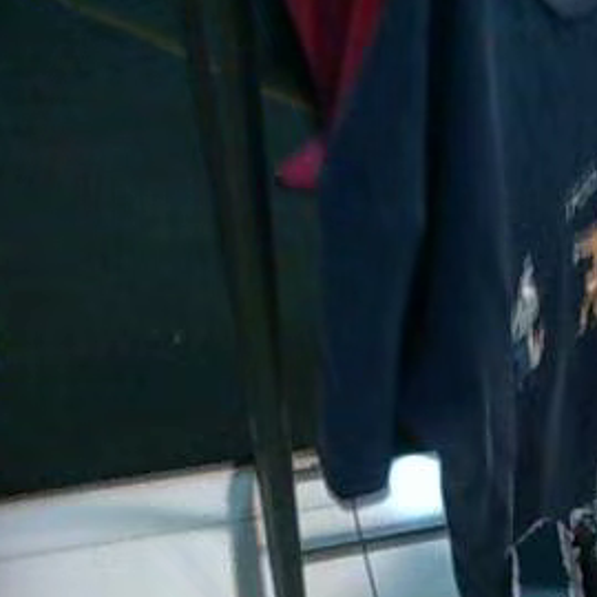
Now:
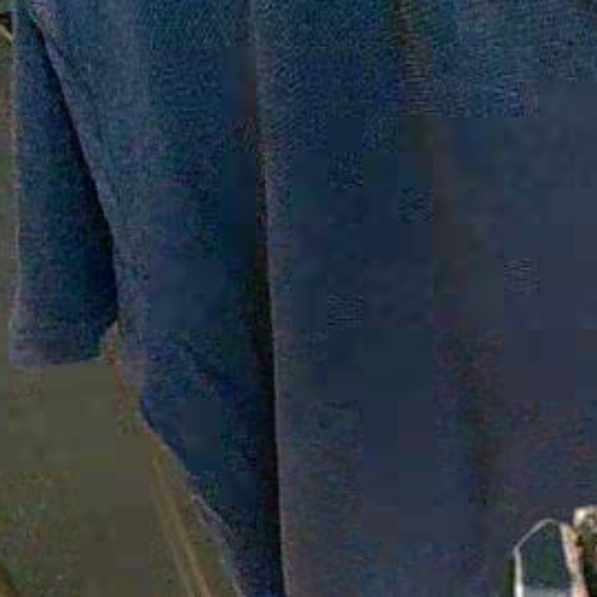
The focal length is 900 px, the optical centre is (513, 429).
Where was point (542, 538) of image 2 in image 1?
on the gripper
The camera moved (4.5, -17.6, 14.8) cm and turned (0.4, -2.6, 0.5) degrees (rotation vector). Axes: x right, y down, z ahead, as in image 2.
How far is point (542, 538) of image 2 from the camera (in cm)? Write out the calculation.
In image 1: it moves with the camera, so can't triangulate
Depth by eye ~ 9.6 cm
